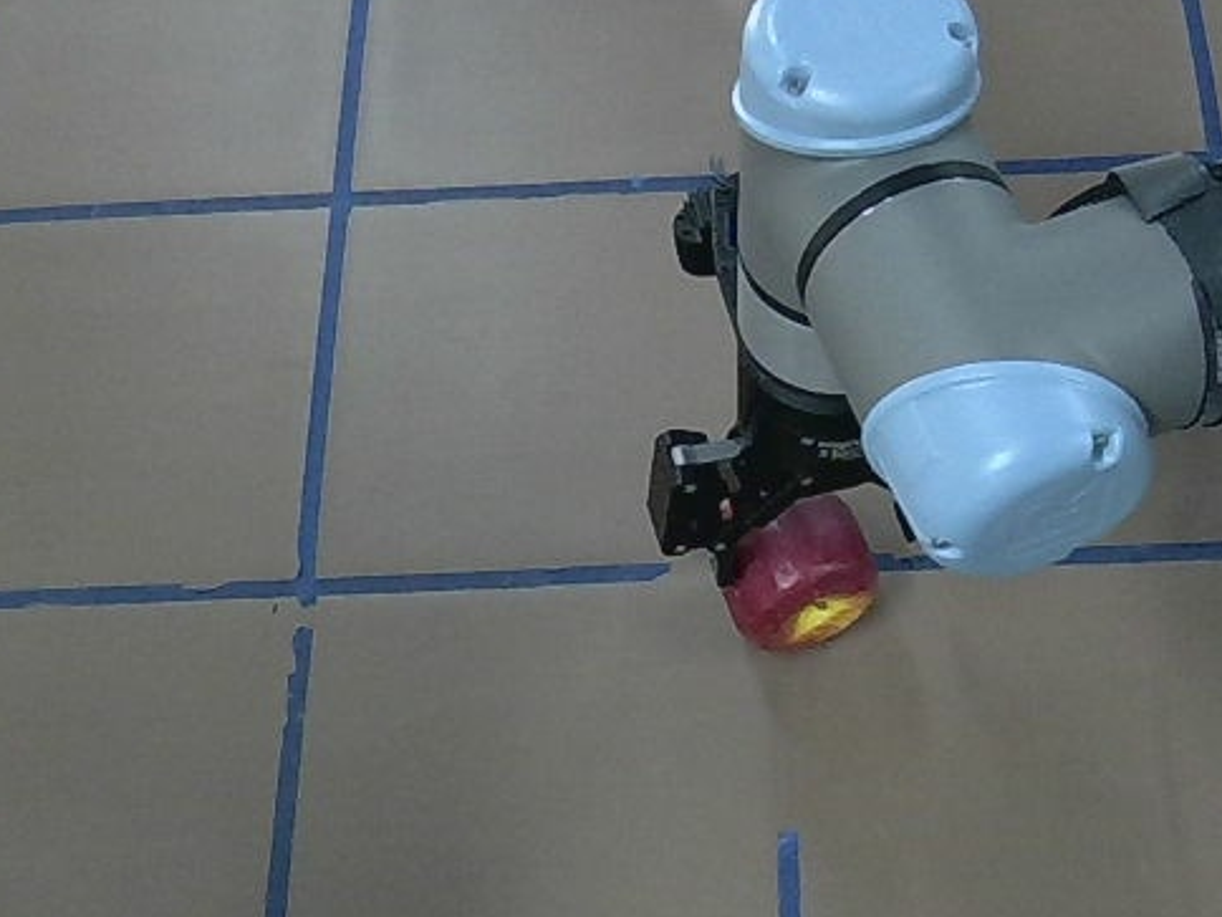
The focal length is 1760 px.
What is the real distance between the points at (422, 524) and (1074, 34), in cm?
46.7
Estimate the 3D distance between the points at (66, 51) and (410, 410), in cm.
33.4
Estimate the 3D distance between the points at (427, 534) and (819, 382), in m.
0.320
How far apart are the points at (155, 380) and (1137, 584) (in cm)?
52.9
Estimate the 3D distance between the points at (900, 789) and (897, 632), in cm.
8.0
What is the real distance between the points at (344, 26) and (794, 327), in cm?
54.1
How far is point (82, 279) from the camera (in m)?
0.985
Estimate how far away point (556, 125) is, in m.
1.004
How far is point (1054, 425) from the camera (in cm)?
49.7
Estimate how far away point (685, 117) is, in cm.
100.0
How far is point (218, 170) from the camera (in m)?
1.004
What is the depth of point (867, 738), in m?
0.842
